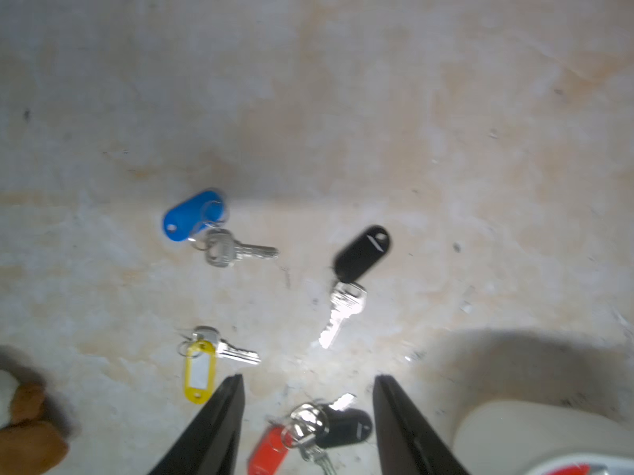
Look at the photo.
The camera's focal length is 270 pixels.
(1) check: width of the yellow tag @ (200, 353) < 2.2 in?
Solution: Yes
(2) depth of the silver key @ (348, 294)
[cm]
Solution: 20.1 cm
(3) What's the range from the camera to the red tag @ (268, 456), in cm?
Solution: 21.2 cm
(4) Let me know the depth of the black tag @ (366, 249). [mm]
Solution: 196 mm
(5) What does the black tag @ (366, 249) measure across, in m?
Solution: 0.022 m
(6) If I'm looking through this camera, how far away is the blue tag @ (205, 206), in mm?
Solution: 192 mm
